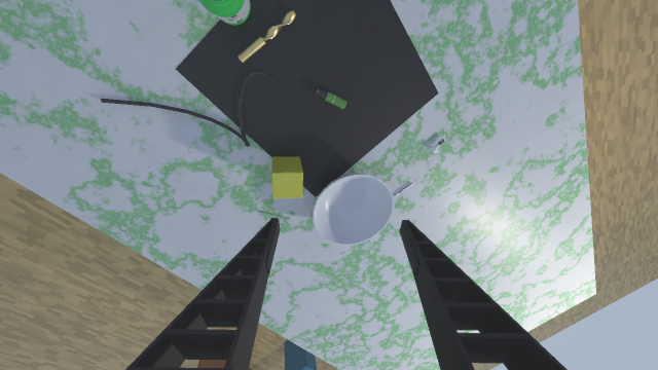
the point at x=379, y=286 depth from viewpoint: 0.636 m.
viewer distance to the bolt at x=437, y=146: 0.462 m.
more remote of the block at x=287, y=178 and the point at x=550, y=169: The point at x=550, y=169.
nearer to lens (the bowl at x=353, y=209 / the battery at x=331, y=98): The battery.
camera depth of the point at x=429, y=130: 0.455 m.
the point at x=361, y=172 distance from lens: 0.468 m.
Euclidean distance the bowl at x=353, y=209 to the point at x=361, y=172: 0.082 m.
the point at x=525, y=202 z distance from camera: 0.599 m.
